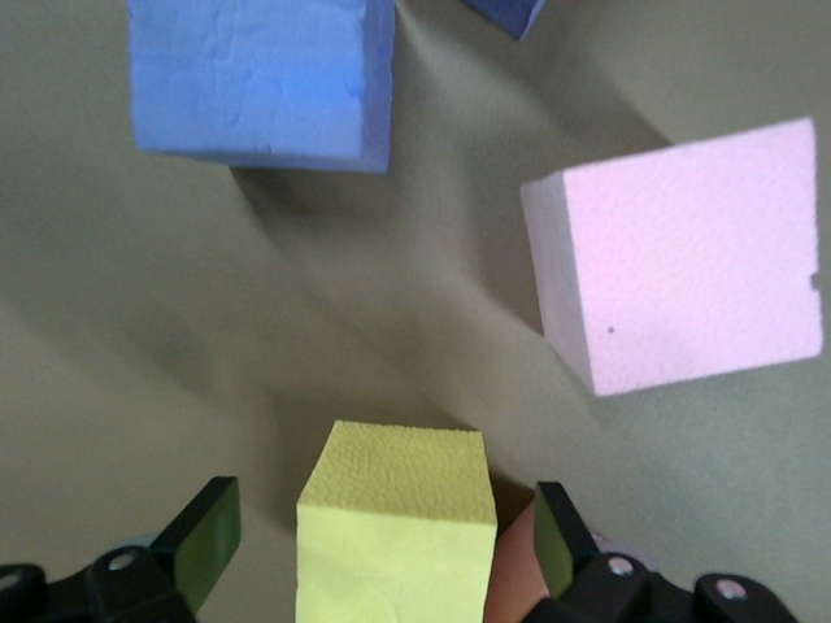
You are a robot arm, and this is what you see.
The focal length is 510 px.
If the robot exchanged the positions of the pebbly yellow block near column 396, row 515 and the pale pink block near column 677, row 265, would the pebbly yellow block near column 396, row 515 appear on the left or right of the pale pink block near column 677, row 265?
right
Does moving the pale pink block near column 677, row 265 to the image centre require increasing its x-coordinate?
no
